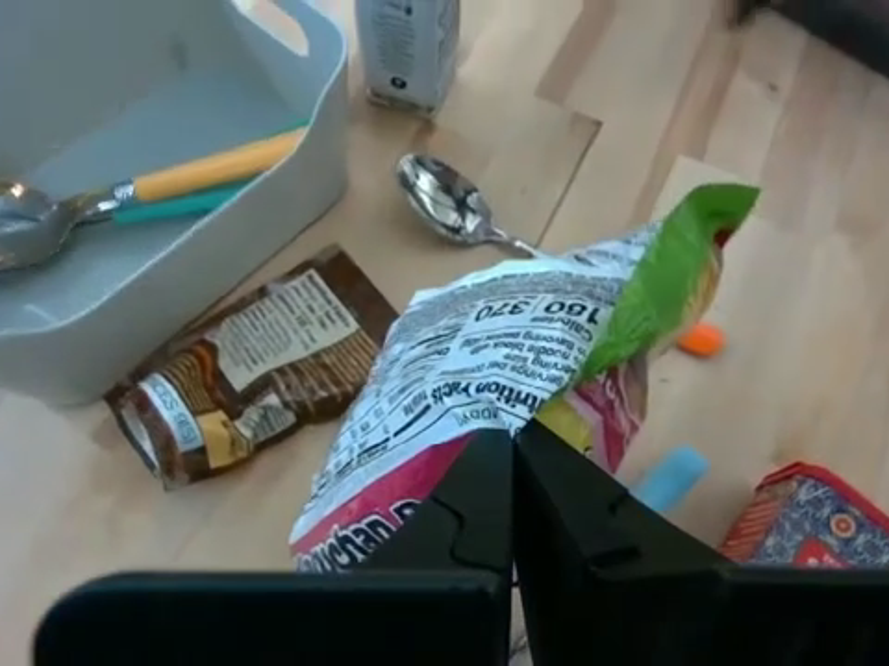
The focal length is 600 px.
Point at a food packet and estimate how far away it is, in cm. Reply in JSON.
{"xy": [256, 376], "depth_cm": 24.9}
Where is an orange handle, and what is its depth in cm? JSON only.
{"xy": [225, 167], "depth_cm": 27.2}
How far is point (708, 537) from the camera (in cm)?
24.4
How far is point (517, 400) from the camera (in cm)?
10.7
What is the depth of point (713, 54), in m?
0.353
